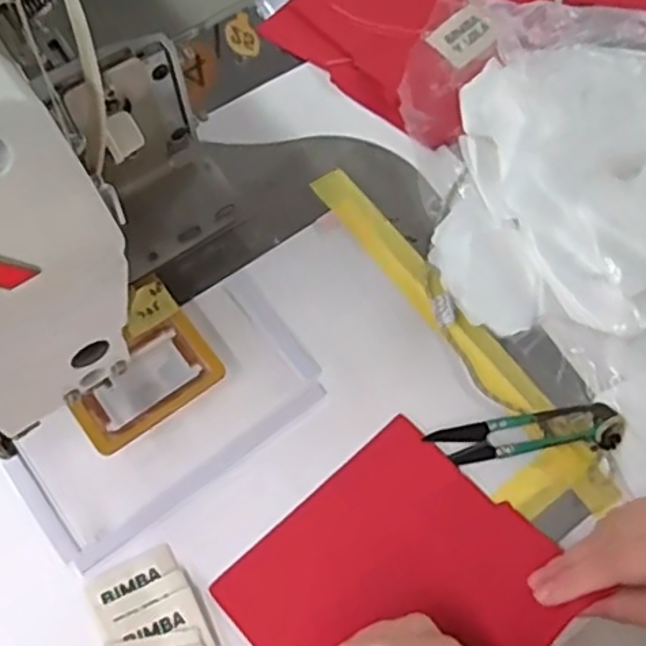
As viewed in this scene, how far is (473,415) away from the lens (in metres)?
0.428

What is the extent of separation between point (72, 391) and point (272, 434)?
4.78 inches

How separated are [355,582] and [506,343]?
0.540 feet

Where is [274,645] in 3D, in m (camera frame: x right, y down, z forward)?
(-0.024, 0.164, 0.379)

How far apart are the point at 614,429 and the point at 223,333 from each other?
231 millimetres

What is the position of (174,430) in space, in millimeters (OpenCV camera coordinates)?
(-83, 61, 428)

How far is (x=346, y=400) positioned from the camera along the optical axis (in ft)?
1.430

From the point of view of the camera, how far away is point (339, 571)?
1.297 feet

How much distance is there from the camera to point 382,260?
47.4 cm

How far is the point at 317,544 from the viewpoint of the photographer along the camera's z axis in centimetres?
40.1

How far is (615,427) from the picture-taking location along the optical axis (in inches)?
16.31

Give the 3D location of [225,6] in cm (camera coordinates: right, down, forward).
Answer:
(-7.2, -23.6, 57.6)

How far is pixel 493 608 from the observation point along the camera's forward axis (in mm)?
386

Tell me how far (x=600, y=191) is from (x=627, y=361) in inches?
4.16

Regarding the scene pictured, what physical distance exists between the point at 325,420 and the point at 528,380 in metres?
0.121

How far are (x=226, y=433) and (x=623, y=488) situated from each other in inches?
8.74

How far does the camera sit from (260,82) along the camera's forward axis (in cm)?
54.2

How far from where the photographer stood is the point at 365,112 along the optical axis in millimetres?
518
